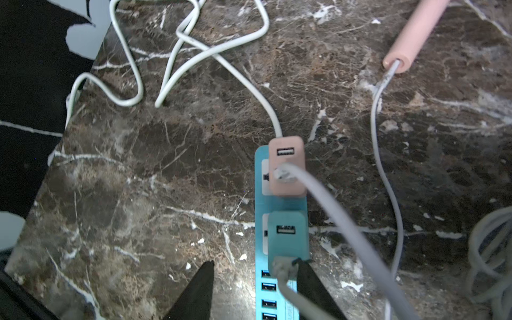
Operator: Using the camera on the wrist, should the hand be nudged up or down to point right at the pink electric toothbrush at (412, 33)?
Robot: Up.
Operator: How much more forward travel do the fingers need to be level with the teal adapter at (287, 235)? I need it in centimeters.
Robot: About 2.4 cm.
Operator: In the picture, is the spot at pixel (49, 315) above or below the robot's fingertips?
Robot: Below.
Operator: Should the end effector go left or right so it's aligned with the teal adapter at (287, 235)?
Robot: Right.
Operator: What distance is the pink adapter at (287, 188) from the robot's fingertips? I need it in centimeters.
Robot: About 5.2 cm.
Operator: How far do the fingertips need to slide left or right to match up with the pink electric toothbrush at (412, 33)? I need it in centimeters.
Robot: Right: 15.6 cm.
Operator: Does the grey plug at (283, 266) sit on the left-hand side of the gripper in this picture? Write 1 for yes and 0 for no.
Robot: 0
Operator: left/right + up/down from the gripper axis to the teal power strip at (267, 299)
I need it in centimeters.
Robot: Right: 1.1 cm, down: 7.8 cm.
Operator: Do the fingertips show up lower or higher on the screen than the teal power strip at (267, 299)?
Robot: Higher.
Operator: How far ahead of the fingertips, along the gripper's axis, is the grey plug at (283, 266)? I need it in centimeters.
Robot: About 1.2 cm.
